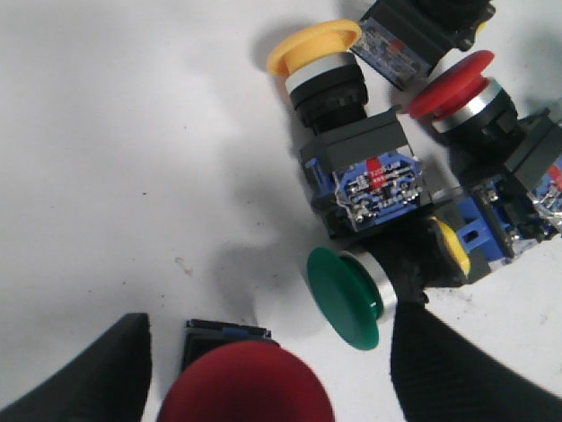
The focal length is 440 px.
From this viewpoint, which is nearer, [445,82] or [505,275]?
[445,82]

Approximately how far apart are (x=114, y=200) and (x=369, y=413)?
14.0cm

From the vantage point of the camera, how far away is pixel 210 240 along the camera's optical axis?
18.1cm

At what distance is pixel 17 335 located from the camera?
162 mm

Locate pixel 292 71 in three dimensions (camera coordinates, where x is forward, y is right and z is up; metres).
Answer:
(0.174, 0.004, 0.056)

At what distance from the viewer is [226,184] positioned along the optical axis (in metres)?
0.185

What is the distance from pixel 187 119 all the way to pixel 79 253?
67mm

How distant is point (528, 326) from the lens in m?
0.218

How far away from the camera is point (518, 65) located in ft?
0.750

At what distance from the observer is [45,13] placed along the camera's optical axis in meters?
0.173

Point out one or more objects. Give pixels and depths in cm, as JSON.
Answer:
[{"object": "red cap", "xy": [247, 396], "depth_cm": 9.9}]

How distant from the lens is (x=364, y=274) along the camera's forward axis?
15.1cm

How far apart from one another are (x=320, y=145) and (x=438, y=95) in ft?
0.194

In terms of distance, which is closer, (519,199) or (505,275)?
(519,199)

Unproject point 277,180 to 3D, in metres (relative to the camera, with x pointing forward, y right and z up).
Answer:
(0.190, -0.001, 0.013)

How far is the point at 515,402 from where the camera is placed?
6.8cm

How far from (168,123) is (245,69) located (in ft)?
0.136
